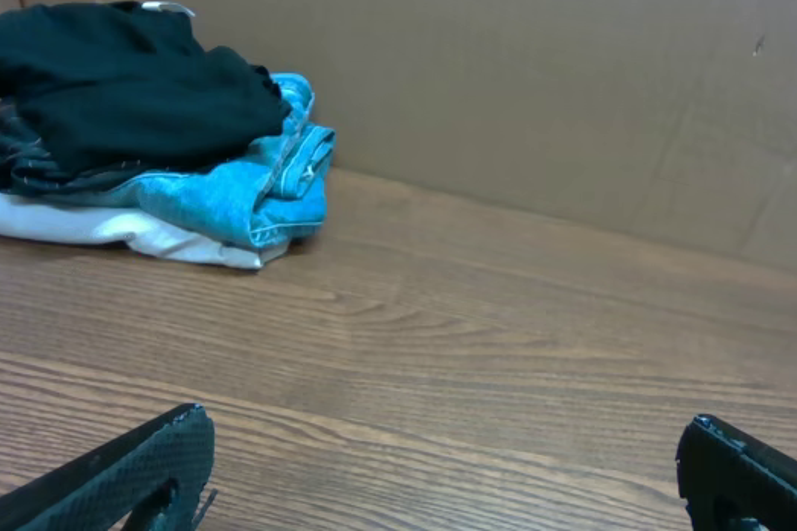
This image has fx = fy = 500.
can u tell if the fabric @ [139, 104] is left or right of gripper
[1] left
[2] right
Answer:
[1]
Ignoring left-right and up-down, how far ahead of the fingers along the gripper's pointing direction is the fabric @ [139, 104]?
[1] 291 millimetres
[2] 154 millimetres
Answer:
[1]
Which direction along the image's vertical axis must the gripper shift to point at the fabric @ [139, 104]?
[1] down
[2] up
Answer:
[2]
